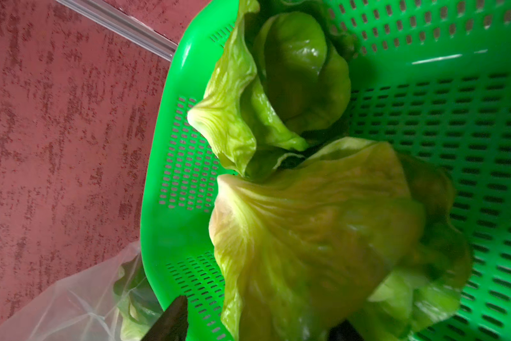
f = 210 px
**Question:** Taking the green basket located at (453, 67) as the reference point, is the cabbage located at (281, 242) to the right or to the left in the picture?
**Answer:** left

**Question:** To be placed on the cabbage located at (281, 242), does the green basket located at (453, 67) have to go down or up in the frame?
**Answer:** down

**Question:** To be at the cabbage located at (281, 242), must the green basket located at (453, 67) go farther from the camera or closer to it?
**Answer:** closer

